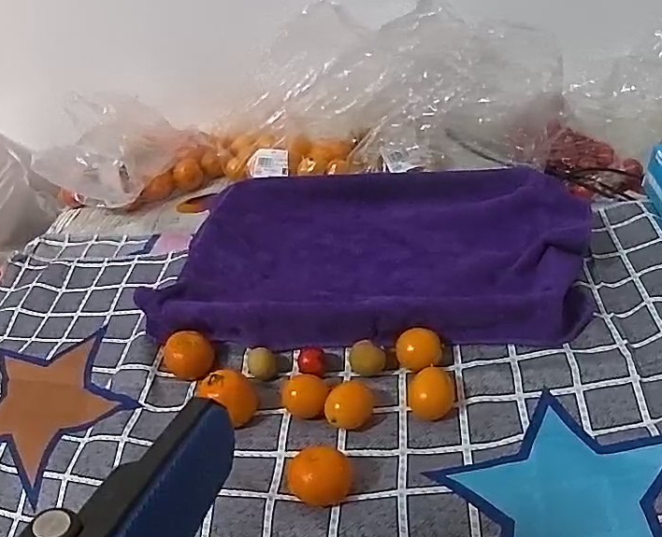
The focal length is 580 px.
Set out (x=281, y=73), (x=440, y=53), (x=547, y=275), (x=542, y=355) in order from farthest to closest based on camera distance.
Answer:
1. (x=281, y=73)
2. (x=440, y=53)
3. (x=547, y=275)
4. (x=542, y=355)

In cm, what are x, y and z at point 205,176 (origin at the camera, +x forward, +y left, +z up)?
(73.8, 16.8, 11.6)

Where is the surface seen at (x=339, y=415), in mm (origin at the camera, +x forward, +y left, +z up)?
(389, -4, -100)

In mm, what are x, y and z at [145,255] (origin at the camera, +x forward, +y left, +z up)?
(620, 209, 12)

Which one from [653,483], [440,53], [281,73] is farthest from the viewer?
[281,73]

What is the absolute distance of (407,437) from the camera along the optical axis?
38.4cm

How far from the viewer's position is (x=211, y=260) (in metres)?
0.546

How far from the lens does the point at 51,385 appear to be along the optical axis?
0.478 metres

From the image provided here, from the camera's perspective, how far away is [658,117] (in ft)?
1.913

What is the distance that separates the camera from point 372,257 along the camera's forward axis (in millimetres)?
545

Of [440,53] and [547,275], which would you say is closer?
[547,275]

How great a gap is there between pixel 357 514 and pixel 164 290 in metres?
0.254

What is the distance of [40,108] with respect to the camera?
0.798m

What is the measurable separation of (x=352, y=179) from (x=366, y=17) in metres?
0.219

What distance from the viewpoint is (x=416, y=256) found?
0.535 m

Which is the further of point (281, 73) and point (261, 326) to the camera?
point (281, 73)

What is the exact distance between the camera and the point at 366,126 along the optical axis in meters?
0.667

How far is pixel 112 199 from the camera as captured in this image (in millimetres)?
679

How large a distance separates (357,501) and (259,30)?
57.7 cm

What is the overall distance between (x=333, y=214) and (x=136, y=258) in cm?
22.6

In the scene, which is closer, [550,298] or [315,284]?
[550,298]

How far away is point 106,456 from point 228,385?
4.62 inches

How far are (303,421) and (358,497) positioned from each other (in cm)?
8.0
